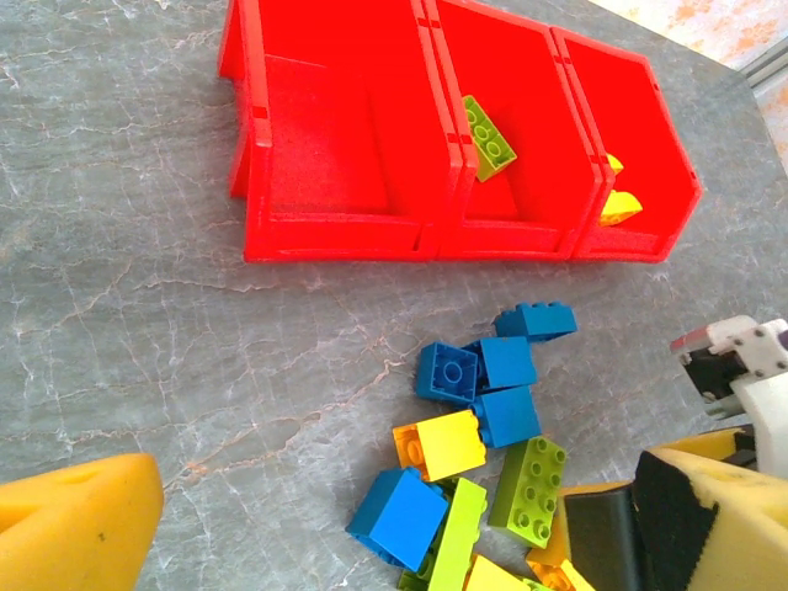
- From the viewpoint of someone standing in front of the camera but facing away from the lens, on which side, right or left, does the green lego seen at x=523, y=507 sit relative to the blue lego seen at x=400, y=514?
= right
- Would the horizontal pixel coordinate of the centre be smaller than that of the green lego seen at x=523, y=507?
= yes
